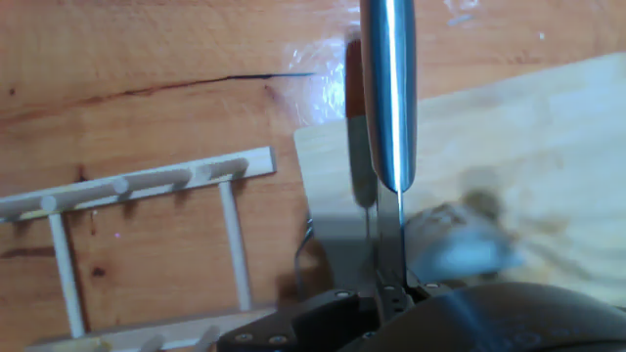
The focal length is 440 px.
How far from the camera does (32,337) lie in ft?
1.087

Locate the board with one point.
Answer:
(517, 127)

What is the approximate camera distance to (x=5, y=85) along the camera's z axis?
334 mm

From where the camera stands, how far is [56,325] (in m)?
0.331

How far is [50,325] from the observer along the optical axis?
0.331 m

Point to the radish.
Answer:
(458,248)

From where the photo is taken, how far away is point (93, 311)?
33.5 centimetres

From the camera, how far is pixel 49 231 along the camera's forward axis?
335 mm

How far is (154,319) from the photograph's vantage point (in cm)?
33.5

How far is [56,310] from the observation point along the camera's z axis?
1.094ft
